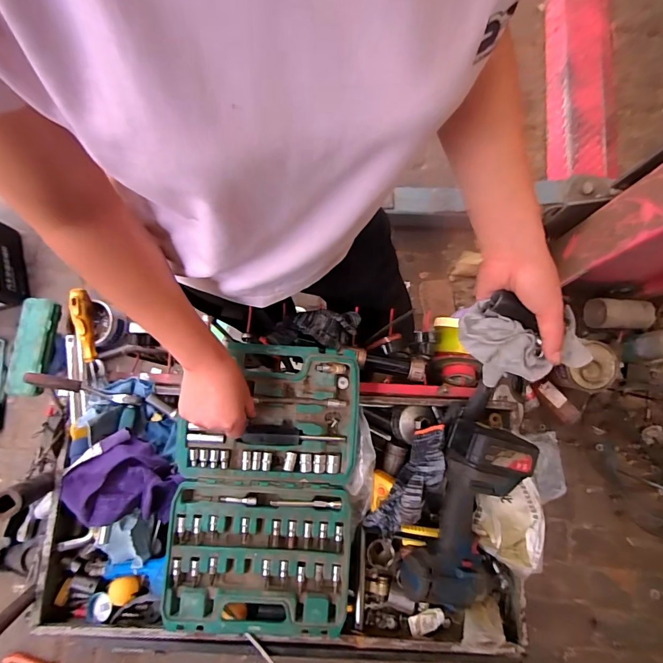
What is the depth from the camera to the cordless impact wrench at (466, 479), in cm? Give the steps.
Edge pixels: (502, 429), (434, 605)
True size across the view ≈ 26.2 cm
Size in the image = √((502 - 434)² + (605 - 429)²) = 189 px
Focal length ≈ 400 px
Distance from the camera = focal length × true size / size in the image = 400 × 26.2 / 189 = 55.4 cm
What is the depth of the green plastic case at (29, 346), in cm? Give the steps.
Edge pixels: (44, 298), (21, 396)
True size across the view ≈ 28.9 cm
Size in the image = √((44 - 21)² + (396 - 298)²) = 101 px
Distance from the camera = focal length × true size / size in the image = 400 × 28.9 / 101 = 114.5 cm
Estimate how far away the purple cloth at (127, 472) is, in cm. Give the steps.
Edge pixels: (60, 481), (181, 481)
True size across the view ≈ 17.1 cm
Size in the image = 181 - 60 = 121 px
Distance from the camera = focal length × true size / size in the image = 400 × 17.1 / 121 = 56.5 cm
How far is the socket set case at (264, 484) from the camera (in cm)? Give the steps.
Edge pixels: (279, 346), (257, 635)
True size across the view ≈ 40.4 cm
Size in the image = √((279 - 257)² + (635 - 346)²) = 290 px
Distance from the camera = focal length × true size / size in the image = 400 × 40.4 / 290 = 55.7 cm
